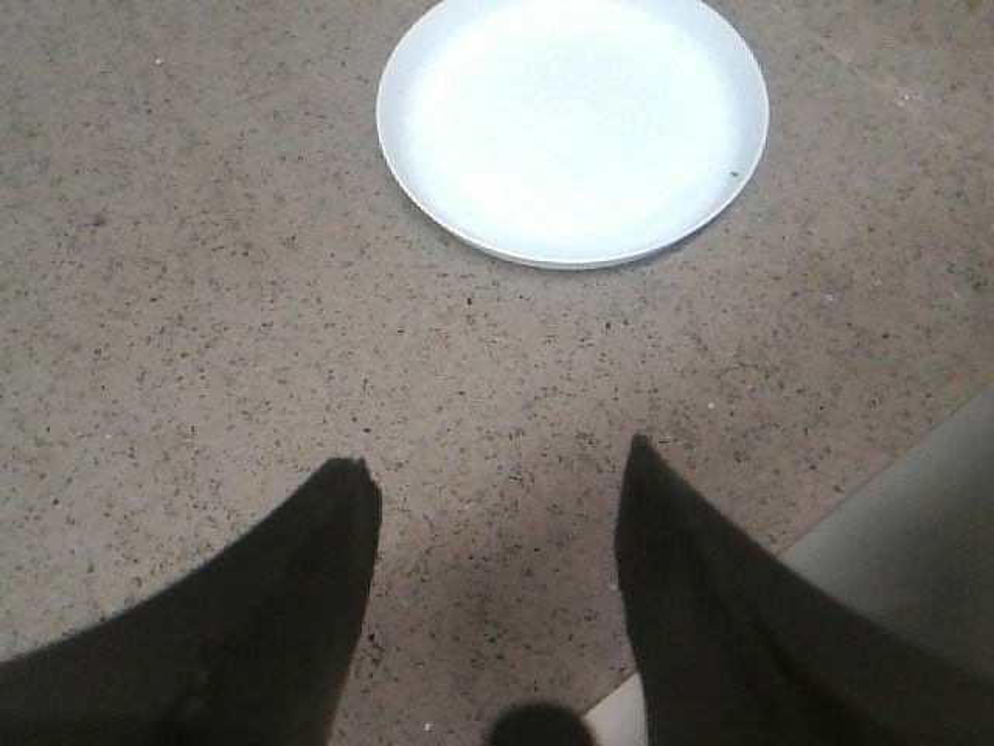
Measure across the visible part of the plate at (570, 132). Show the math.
Physical size ≈ 17.8 cm
Edge pixels: (379, 134), (764, 134)
Apparent size = 764 − 379 = 385 px
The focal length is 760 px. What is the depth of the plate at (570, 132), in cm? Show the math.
Depth = focal length × physical size / apparent size = 760 × 17.8 / 385 = 35.1 cm
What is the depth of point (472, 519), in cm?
29.3
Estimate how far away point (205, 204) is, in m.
0.367
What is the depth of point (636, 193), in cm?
35.3
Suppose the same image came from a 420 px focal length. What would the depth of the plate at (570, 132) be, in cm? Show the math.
Depth = focal length × physical size / apparent size = 420 × 17.8 / 385 = 19.4 cm
